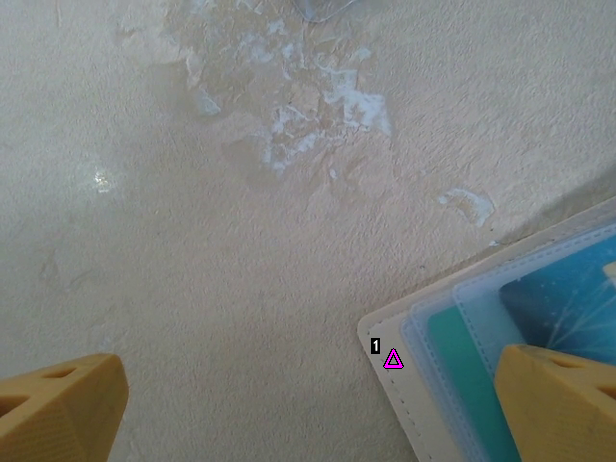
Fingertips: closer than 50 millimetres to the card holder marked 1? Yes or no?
yes
